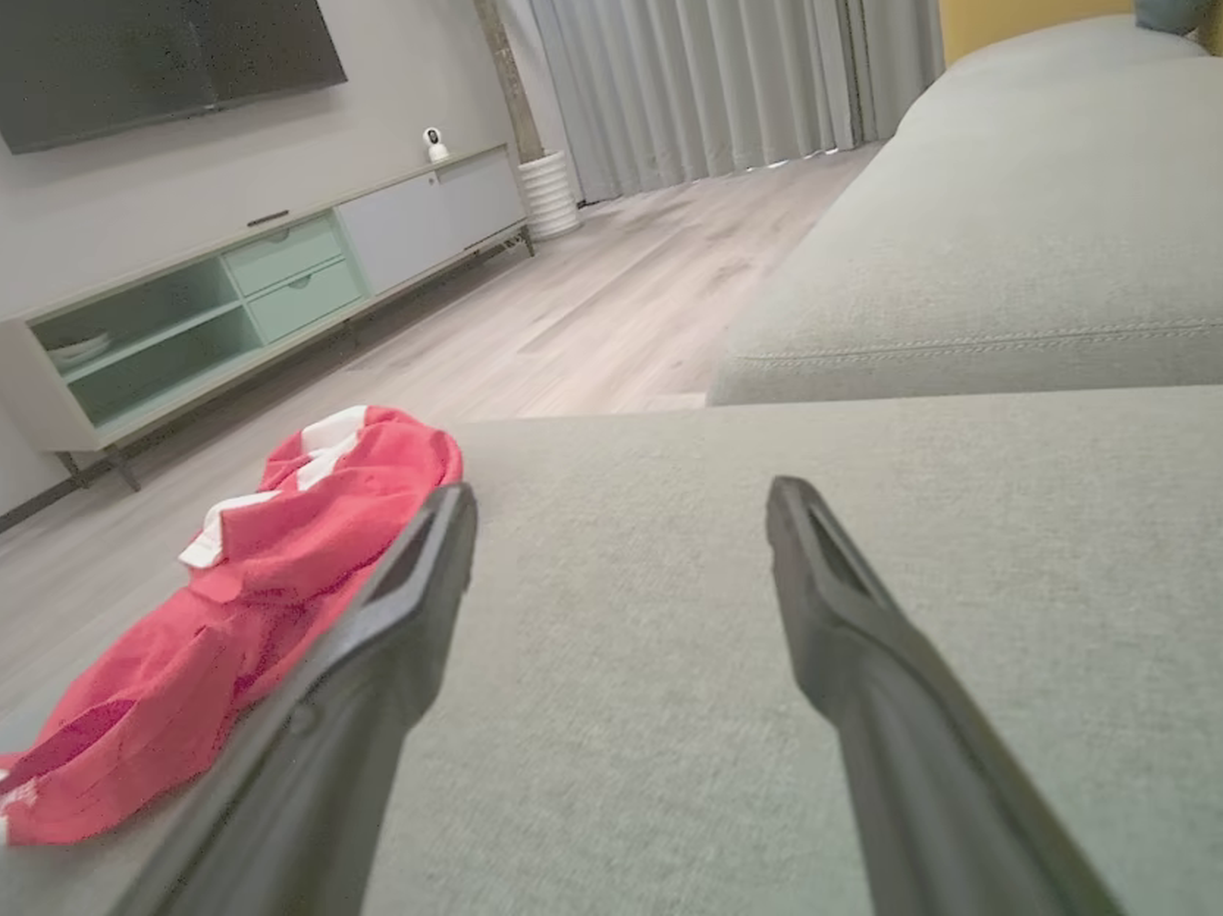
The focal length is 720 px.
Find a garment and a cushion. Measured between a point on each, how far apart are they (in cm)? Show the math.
Garment: at (288, 546), depth ≈ 34.1 cm
Cushion: at (1122, 228), depth ≈ 52.9 cm
Gap in the image plane ≈ 57.1 cm
Depth gap = 52.9 - 34.1 = 18.8 cm
Total distance = √(gap in the image plane² + depth gap²) = √(57.1² + 18.8²) = 60.1 cm
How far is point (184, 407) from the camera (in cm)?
201.0
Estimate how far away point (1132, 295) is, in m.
0.474
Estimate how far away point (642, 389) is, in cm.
150.5
